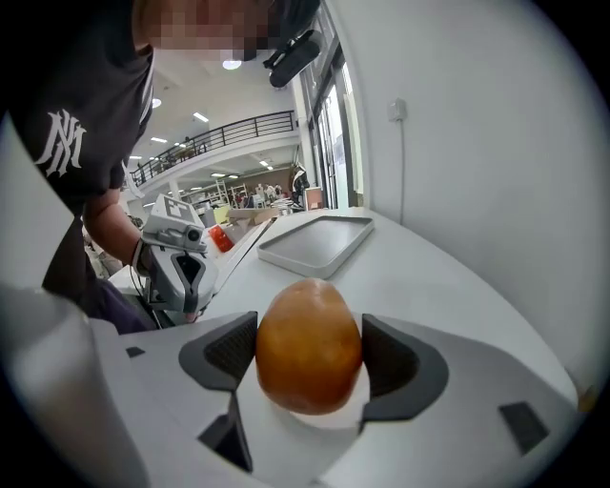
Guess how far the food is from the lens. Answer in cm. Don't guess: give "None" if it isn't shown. About 6.0 cm
